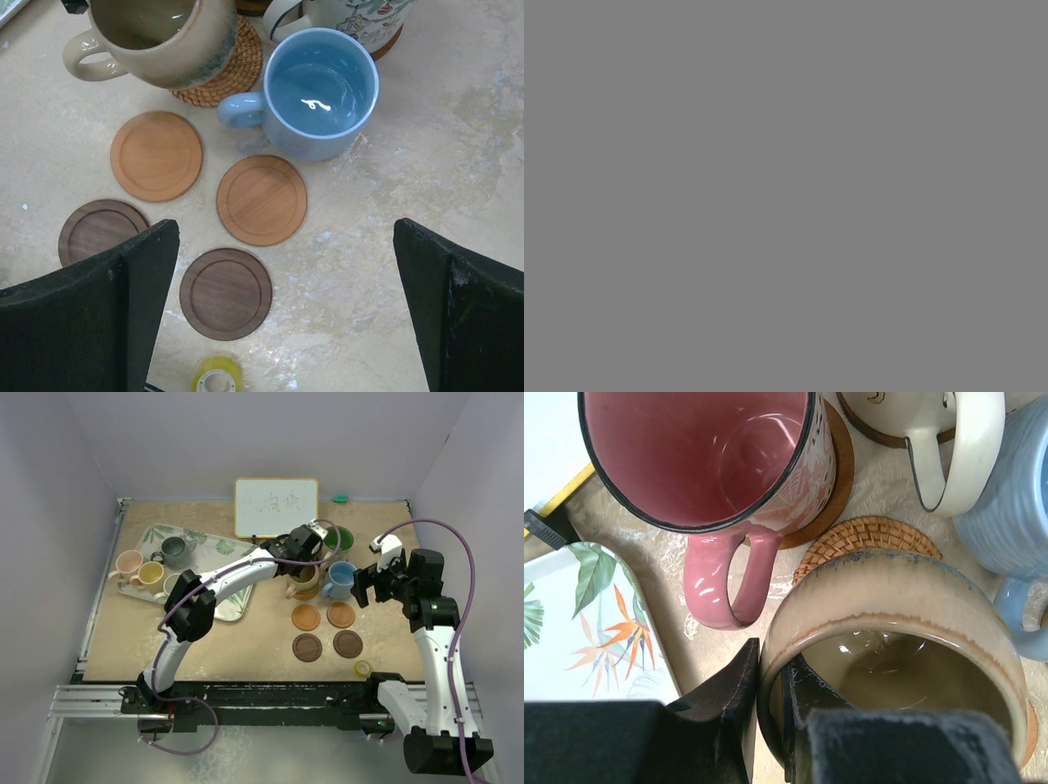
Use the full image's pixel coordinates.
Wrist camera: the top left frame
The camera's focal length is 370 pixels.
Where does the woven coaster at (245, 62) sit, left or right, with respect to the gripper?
left
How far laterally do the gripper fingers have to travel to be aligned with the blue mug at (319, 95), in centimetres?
right: 3.3
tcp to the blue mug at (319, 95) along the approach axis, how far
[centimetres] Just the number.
22.1
